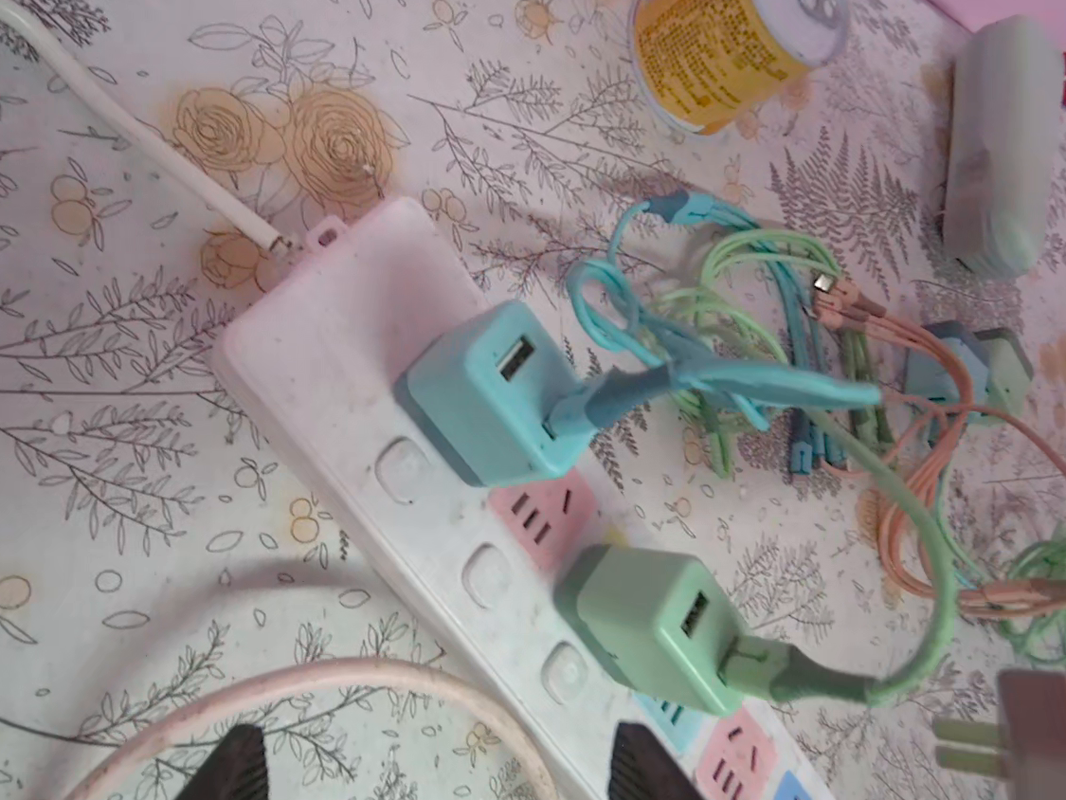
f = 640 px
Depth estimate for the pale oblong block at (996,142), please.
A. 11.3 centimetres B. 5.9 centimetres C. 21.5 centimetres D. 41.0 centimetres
D

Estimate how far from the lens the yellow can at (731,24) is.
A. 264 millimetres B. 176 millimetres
A

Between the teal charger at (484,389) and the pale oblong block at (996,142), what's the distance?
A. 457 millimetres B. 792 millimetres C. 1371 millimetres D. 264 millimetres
A

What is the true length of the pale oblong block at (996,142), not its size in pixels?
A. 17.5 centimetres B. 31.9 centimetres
A

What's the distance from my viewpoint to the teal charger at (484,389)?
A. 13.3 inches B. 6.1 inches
B

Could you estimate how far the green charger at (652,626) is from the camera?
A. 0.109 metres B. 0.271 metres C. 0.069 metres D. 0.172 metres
D

